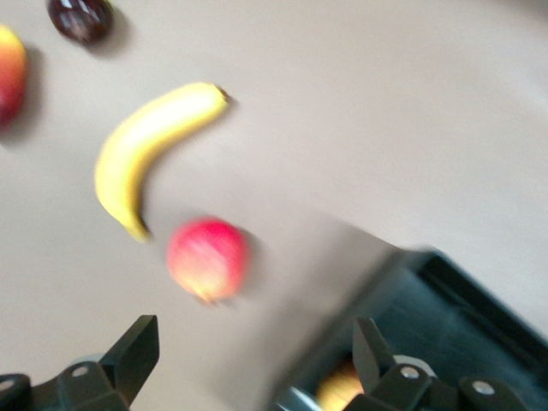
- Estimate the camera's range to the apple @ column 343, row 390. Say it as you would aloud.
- Thirty centimetres
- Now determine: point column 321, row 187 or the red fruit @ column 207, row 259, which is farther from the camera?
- Point column 321, row 187
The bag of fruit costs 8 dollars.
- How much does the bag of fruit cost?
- The bag of fruit costs 8 dollars.
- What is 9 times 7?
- Nine times seven is 63.
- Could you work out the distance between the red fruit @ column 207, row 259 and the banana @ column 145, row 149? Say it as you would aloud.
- Fourteen centimetres
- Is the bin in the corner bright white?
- No, the bin in the corner is dark, not bright white.
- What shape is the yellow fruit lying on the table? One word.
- Curved
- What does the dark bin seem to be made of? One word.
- Plastic
